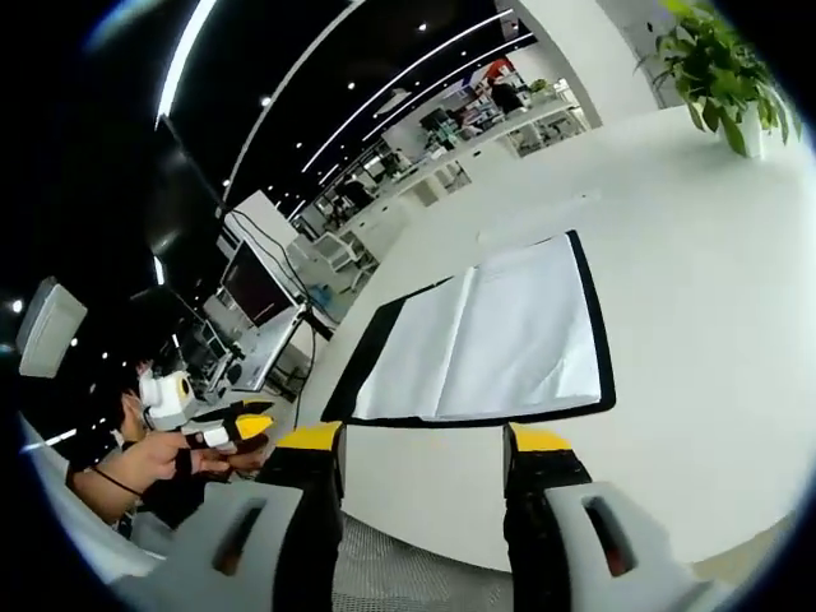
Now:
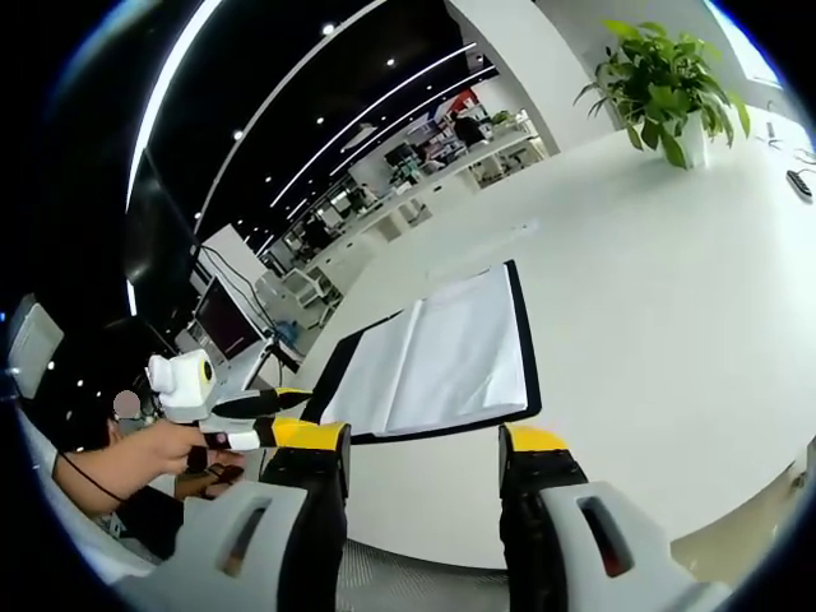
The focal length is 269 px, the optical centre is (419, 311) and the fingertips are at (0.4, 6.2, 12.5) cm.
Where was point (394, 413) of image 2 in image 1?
[446, 396]
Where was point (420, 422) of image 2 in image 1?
[478, 409]
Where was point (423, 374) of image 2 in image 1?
[482, 353]
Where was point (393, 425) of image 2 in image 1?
[445, 409]
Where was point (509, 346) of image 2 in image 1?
[582, 327]
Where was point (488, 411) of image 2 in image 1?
[561, 401]
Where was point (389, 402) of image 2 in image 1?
[440, 383]
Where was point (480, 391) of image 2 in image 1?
[551, 377]
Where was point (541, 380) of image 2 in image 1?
[614, 370]
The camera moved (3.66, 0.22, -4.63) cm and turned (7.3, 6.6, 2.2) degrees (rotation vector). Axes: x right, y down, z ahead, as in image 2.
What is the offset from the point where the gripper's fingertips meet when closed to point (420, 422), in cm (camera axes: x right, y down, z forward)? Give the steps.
In image 1: (478, 409)
Lens distortion: too large to triangulate
Estimated depth ≈ 30.9 cm
Right of the camera ≈ 0.1 cm
Down from the camera ≈ 13.5 cm
Offset = (right, down, depth) - fingertips = (0.1, 13.5, 30.9) - (0.4, 6.2, 12.5) = (-0.3, 7.3, 18.4) cm
Between the fingers? no
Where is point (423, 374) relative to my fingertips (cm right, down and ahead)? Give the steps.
In image 1: (482, 353)
Lens distortion: small
Corrected for the turn = (482, 353) rotated by (-7.3, -6.6, -2.2) degrees = (454, 386)
Parallax in x = 454 - 423 = 31 px
Pixels from centre = 454 - 419 = 35 px
Depth = (focal length · move right - pixels from centre · move ahead) / parallax = (269 · 3.66 - 35 · (-4.63)) / 31 = (984.54 - (-162.05)) / 31 = 1146.59 / 31 = 37.0 cm
Right of the camera ≈ 0.7 cm
Down from the camera ≈ 8.8 cm
Offset = (right, down, depth) - fingertips = (0.7, 8.8, 37.0) - (0.4, 6.2, 12.5) = (0.3, 2.6, 24.5) cm
Between the fingers? no
